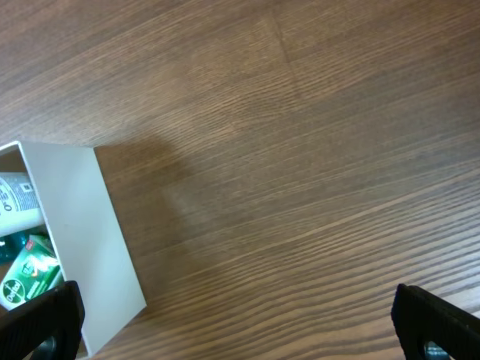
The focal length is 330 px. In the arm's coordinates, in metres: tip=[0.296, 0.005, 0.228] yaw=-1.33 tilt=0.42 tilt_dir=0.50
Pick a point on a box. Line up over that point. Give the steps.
Box: at (61, 165)
Going straight down, the gripper lands at: (273, 208)
Offset right in the image ≈ -0.193 m
Offset up in the image ≈ 0.042 m
Image right, in the arm's axes = (cos(yaw), sin(yaw)) = (cos(-1.33), sin(-1.33)) = (0.238, -0.971)
Image up, in the arm's axes = (-sin(yaw), cos(yaw)) = (0.971, 0.238)
Move = offset right × image right + offset up × image up = -0.193 × (0.238, -0.971) + 0.042 × (0.971, 0.238) = (-0.005, 0.197) m
New position = tip + move = (0.296, 0.005) + (-0.005, 0.197) = (0.291, 0.202) m
Length of the move = √((-0.005)² + 0.197²) = 0.197 m
Lined up before the move (within 0.02 m)? 0.197 ≥ 0.02, so no
